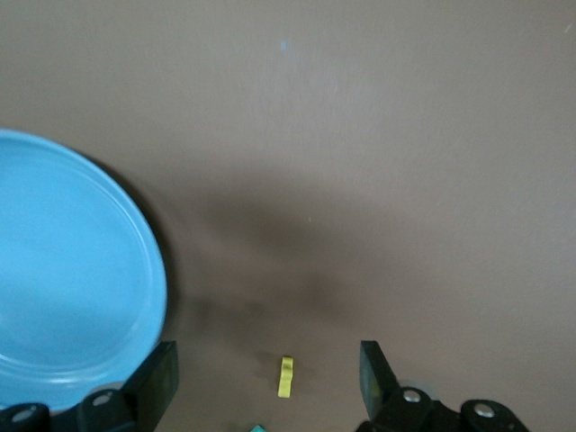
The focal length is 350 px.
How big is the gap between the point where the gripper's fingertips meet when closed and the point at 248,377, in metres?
0.134

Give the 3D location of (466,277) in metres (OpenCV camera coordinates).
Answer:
(0.134, 0.044, 0.264)

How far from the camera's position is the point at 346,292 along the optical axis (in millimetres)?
265

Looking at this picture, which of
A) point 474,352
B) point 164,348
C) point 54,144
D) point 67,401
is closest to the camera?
point 164,348

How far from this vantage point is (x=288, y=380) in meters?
0.269

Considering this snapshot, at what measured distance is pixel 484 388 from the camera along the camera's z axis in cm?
28.4

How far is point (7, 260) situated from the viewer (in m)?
0.252

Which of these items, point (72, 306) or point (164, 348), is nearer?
point (164, 348)

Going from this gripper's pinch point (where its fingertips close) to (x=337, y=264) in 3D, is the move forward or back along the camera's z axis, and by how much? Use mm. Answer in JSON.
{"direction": "forward", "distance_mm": 96}

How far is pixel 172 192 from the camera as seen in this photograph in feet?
0.811

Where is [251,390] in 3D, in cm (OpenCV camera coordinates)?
(-3.2, 13.8, 28.2)

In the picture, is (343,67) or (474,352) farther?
(474,352)

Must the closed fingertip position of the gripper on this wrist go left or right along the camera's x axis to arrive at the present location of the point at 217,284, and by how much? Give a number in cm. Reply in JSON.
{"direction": "left", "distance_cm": 4.5}

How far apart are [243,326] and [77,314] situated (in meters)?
0.125

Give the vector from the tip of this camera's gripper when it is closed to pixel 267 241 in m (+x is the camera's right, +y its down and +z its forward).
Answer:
(-0.007, -0.046, 0.091)

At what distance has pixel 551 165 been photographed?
24.7 cm

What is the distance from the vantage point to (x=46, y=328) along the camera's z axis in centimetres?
26.2

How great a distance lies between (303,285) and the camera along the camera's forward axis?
10.36 inches

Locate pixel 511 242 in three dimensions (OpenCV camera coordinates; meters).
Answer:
(0.165, 0.017, 0.258)

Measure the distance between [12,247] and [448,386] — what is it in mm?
352

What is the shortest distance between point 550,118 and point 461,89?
67 mm

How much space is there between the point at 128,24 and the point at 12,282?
0.202 meters

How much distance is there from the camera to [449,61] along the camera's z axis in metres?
0.231

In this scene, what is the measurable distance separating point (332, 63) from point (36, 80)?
198 millimetres

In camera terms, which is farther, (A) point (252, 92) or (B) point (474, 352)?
(B) point (474, 352)

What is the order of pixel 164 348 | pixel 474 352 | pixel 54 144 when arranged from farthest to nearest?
1. pixel 474 352
2. pixel 54 144
3. pixel 164 348

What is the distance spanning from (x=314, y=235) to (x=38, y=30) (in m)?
0.227
